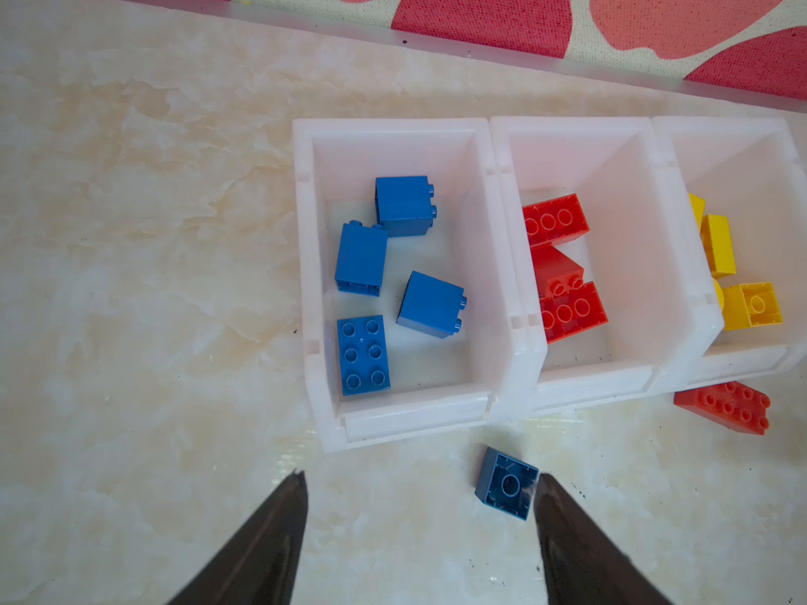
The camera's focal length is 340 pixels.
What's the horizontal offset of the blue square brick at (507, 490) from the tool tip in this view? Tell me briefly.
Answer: 5.8 centimeters right.
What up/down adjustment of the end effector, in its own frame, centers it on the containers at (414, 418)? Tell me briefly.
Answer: Move 6.7 centimeters down.
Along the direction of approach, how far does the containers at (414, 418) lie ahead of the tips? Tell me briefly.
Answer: 9.1 centimeters.
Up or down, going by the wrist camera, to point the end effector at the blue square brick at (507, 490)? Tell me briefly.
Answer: Nudge it down.
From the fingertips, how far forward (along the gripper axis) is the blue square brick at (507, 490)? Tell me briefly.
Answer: Still 8.6 centimeters.
